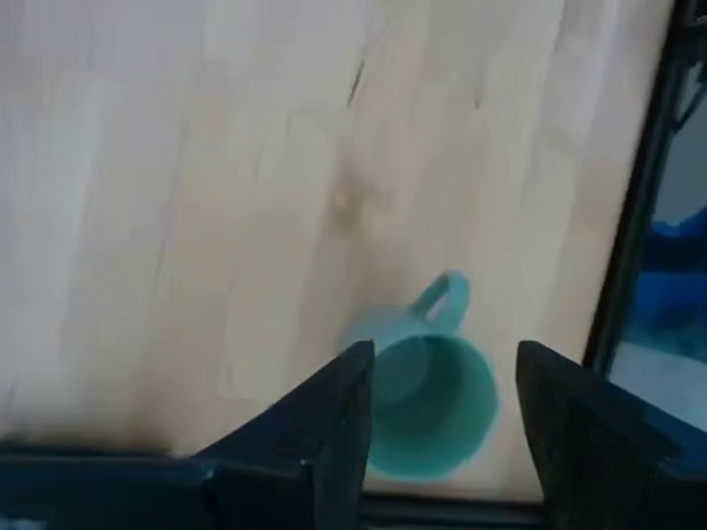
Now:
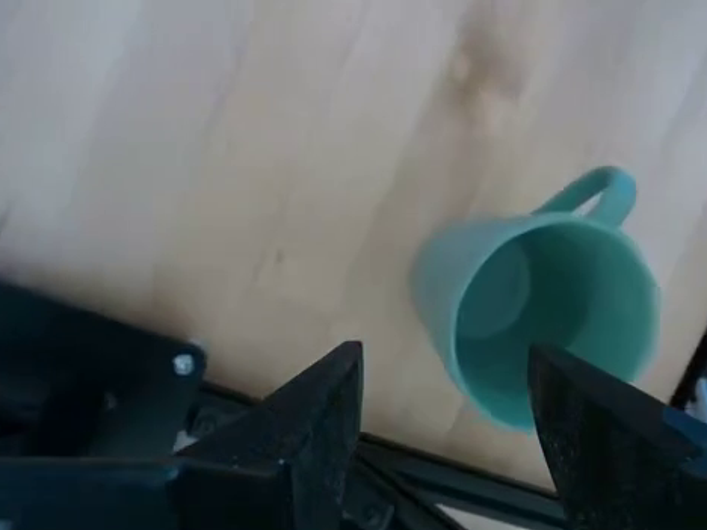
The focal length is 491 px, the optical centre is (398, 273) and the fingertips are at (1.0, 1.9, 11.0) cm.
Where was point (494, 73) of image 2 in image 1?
[368, 198]
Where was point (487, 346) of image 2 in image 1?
[400, 408]
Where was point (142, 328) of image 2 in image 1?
[135, 448]
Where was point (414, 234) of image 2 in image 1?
[331, 328]
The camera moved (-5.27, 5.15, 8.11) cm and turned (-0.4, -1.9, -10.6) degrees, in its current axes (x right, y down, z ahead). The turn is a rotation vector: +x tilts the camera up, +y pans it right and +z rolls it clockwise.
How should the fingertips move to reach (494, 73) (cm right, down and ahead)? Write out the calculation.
In image 1: (368, 198)
Lens distortion: small
Without the rotation = (368, 198) rotated by (0.4, 1.9, 10.6) degrees = (399, 192)
Parallax in y = 192 - 73 = 119 px
Pixels from centre = 192 - 273 = -81 px
Depth = (focal length * move down - pixels from centre * move ahead) / parallax = (491 * 5.15 - (-81) * 8.11) / 119 = (2528.65 - (-656.91)) / 119 = 3185.56 / 119 = 26.8 cm
Right of the camera = (x - centre x) * depth / focal length = (494 - 398) * 26.8 / 491 = 5.2 cm
Down from the camera = (y - centre y) * depth / focal length = (73 - 273) * 26.8 / 491 = -10.9 cm
From the fingertips = (right, down, depth) - fingertips = (5.2, -10.9, 26.8) - (1.0, 1.9, 11.0) = (4.2, -12.8, 15.8) cm
Between the fingers? no
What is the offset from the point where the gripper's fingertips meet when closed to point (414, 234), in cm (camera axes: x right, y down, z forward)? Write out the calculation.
In image 1: (331, 328)
Lens distortion: small
Without the rotation = (331, 328) rotated by (0.4, 1.9, 10.6) degrees = (339, 313)
Parallax in y = 313 - 234 = 79 px
Pixels from centre = 313 - 273 = 40 px
Depth = (focal length * move down - pixels from centre * move ahead) / parallax = (491 * 5.15 - 40 * 8.11) / 79 = (2528.65 - 324.4) / 79 = 2204.25 / 79 = 27.9 cm
Right of the camera = (x - centre x) * depth / focal length = (414 - 398) * 27.9 / 491 = 0.9 cm
Down from the camera = (y - centre y) * depth / focal length = (234 - 273) * 27.9 / 491 = -2.2 cm
From the fingertips = (right, down, depth) - fingertips = (0.9, -2.2, 27.9) - (1.0, 1.9, 11.0) = (-0.1, -4.1, 16.9) cm
Between the fingers? no
